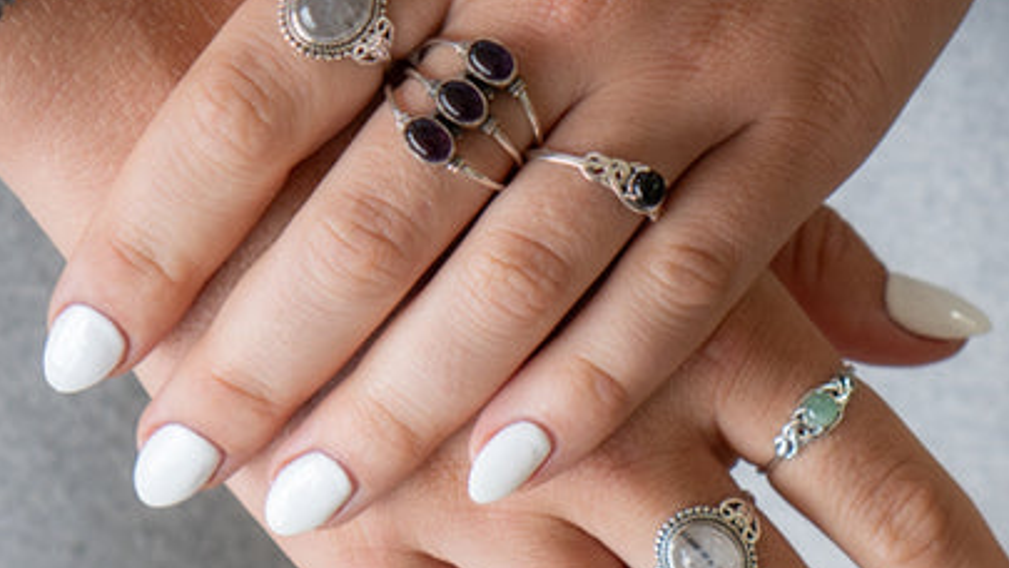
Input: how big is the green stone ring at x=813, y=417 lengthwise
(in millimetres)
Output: 21
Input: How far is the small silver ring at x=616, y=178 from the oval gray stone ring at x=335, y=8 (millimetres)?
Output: 46
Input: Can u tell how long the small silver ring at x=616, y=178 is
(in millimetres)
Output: 20
